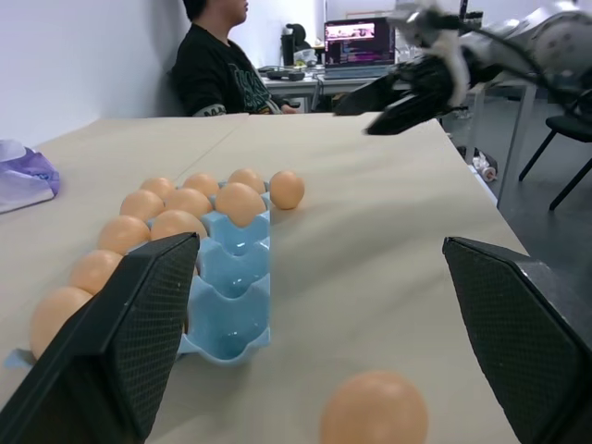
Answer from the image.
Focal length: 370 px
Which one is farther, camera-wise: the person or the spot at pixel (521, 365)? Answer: I think the person.
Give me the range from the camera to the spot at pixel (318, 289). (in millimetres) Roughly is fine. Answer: The depth is 268 mm.
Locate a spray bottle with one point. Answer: There isn't a spray bottle in this view.
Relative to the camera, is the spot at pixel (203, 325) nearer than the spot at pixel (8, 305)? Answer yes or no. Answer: yes
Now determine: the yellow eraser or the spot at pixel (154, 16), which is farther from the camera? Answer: I don't see any yellow eraser in this image.
